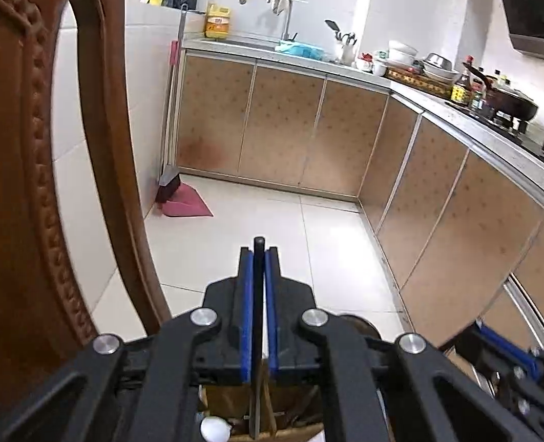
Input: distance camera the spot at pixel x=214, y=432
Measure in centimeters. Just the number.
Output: 26.2
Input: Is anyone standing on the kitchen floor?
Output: No, nobody is there.
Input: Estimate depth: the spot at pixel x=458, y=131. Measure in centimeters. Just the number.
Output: 95.3
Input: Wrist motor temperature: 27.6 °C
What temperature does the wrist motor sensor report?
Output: The wrist motor temperature is 27.6 °C.
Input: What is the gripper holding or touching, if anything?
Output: It has a thin dark stick between its fingers.
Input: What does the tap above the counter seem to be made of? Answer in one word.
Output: Metal
